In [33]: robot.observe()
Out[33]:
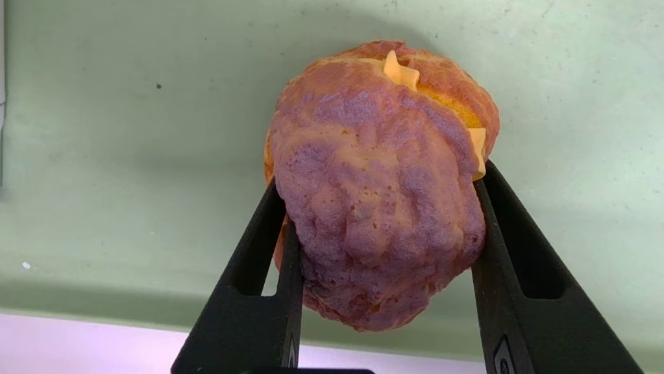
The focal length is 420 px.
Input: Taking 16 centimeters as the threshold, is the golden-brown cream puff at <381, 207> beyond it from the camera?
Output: Nope.
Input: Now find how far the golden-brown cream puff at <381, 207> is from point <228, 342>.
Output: 4.1 centimeters.
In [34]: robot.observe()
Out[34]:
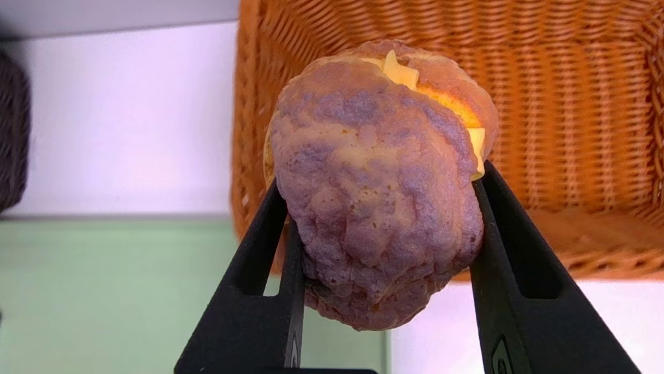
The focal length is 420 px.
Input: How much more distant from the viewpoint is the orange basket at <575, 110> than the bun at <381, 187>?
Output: 19.2 centimeters.
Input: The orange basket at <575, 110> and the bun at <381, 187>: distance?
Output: 25.5 centimeters.
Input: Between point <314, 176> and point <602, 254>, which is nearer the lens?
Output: Point <314, 176>.
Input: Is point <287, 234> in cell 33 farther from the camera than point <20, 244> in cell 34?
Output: Nope.
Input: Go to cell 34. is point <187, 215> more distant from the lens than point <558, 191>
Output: Yep.
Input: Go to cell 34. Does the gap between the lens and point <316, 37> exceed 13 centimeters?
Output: Yep.
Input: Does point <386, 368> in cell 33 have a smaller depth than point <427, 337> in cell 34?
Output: Yep.
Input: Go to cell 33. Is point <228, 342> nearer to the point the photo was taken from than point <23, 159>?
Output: Yep.
